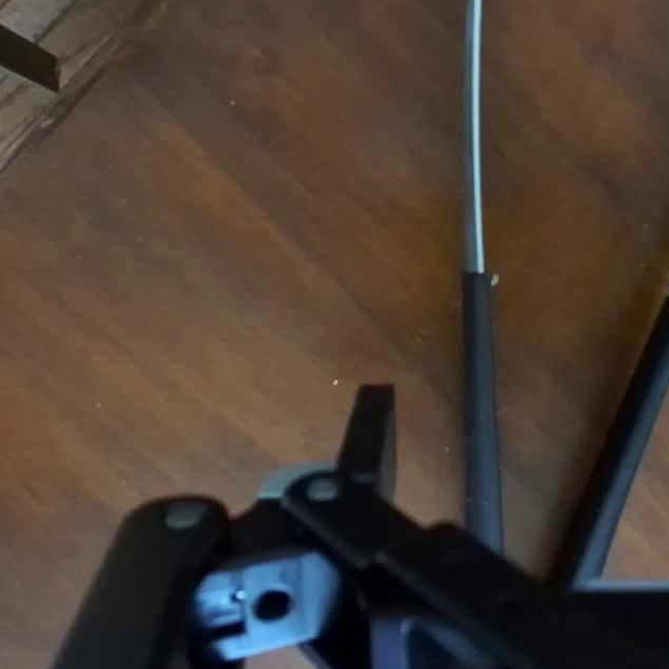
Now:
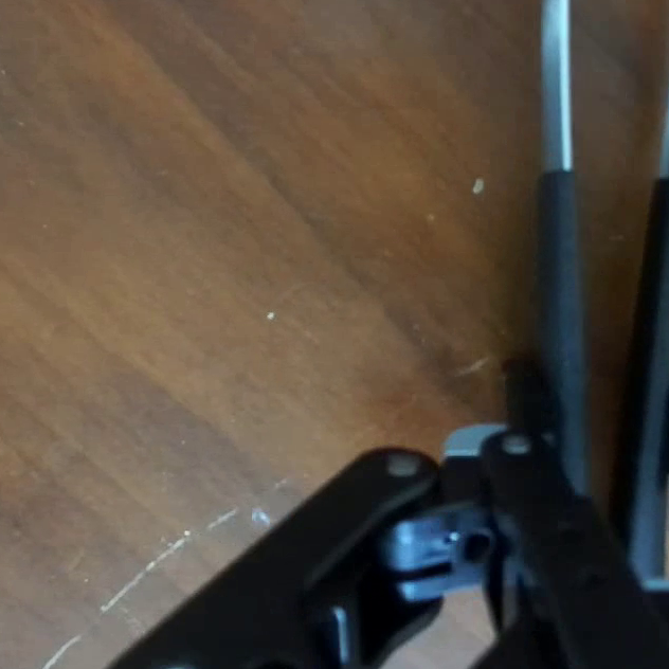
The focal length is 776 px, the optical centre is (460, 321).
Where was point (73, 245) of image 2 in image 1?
[181, 332]
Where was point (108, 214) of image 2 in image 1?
[208, 308]
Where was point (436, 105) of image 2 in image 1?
[461, 219]
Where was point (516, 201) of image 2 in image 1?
[523, 291]
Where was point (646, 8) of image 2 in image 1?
[621, 143]
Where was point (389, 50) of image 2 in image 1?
[424, 178]
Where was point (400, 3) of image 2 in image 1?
[432, 142]
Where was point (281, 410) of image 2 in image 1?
hidden
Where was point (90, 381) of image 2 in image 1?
[196, 436]
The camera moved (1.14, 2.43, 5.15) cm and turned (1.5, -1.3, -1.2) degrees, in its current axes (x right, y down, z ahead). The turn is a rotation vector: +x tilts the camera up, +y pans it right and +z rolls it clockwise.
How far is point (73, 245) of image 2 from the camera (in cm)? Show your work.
In image 1: (181, 332)
Lens distortion: small
With the camera's turn undone = (181, 332) rotated by (-1.5, 1.3, 1.2) degrees = (200, 347)
Shift in x = 200 - 73 = 127 px
Pixels from centre = 200 - 460 = -260 px
Depth = (focal length * move right - pixels from centre * move ahead) / shift = (776 * 1.14 - (-260) * 5.15) / 127 = (884.64 - (-1339)) / 127 = 2223.64 / 127 = 17.5 cm
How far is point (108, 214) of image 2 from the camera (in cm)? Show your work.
In image 1: (208, 308)
Lens distortion: small
With the camera's turn undone = (208, 308) rotated by (-1.5, 1.3, 1.2) degrees = (227, 323)
Shift in x = 227 - 108 = 119 px
Pixels from centre = 227 - 460 = -233 px
Depth = (focal length * move right - pixels from centre * move ahead) / shift = (776 * 1.14 - (-233) * 5.15) / 119 = (884.64 - (-1199.95)) / 119 = 2084.59 / 119 = 17.5 cm
